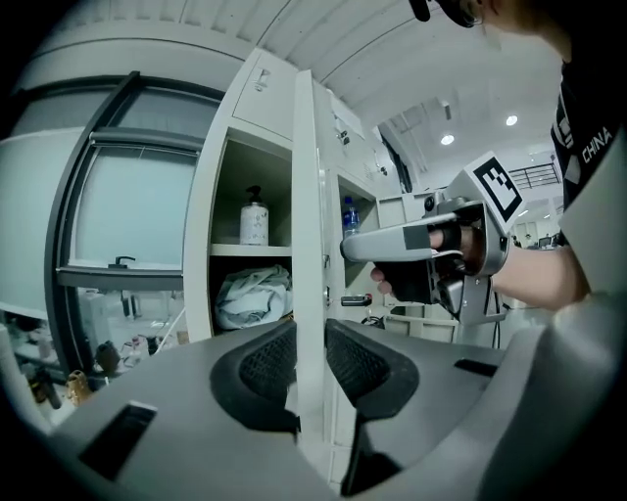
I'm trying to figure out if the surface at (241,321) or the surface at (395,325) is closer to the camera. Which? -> It's the surface at (241,321).
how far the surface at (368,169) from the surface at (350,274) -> approx 460 mm
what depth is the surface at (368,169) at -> It's about 546 mm away.
